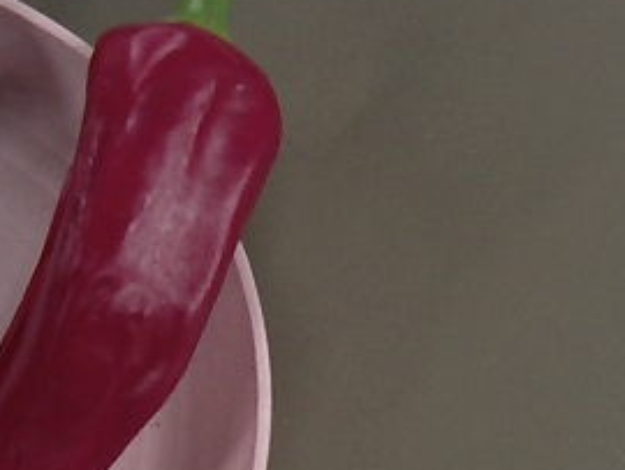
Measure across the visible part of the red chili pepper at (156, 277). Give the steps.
Actual size ≈ 3.7 cm
Edges: (47, 238), (217, 299)
Size in the image = √((217 − 47)² + (299 − 238)²) = 181 px
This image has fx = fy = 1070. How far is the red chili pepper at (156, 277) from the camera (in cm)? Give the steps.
Distance from the camera = focal length × actual size ÷ size in the image = 1070 × 3.7 ÷ 181 = 21.9 cm
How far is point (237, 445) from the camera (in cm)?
24.9
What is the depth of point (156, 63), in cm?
21.7
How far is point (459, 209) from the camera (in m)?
0.288
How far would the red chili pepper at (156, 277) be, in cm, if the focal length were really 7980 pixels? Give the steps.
Distance from the camera = focal length × actual size ÷ size in the image = 7980 × 3.7 ÷ 181 = 163.1 cm
